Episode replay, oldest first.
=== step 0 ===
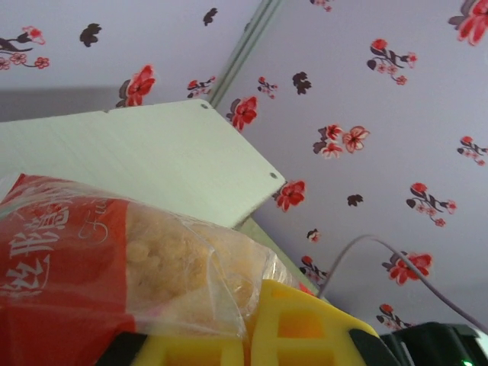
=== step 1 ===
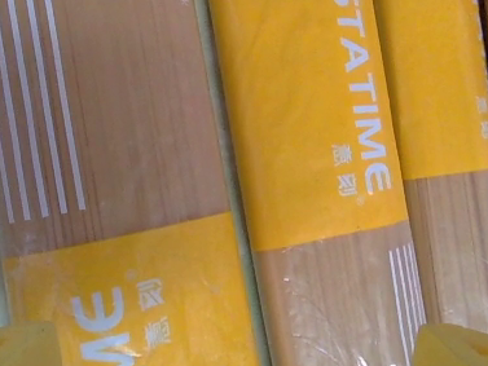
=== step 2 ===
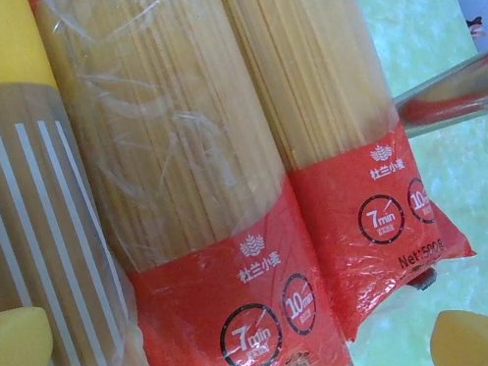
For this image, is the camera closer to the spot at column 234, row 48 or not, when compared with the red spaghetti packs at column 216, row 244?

No.

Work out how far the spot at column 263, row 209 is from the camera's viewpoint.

13.6 centimetres.

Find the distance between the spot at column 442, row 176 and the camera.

38.1 centimetres.

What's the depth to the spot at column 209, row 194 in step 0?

35.1 centimetres.

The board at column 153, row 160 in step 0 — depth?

33.6 centimetres.

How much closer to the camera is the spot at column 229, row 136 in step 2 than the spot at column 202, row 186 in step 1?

5.3 centimetres.

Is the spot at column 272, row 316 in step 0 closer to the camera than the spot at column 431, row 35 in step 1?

Yes.

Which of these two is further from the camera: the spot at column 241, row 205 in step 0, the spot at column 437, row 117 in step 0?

The spot at column 437, row 117 in step 0.

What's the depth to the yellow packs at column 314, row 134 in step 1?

21.3 centimetres.

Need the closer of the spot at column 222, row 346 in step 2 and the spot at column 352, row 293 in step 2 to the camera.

The spot at column 222, row 346 in step 2.

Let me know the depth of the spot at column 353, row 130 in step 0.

74.1 centimetres.

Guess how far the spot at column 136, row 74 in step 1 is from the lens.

17.6 centimetres.

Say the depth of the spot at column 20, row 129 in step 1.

15.8 centimetres.

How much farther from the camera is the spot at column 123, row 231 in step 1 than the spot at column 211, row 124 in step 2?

3.5 centimetres.

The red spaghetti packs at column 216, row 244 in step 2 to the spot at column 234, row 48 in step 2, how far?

8.0 centimetres.

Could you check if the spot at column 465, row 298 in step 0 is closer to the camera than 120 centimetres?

Yes.

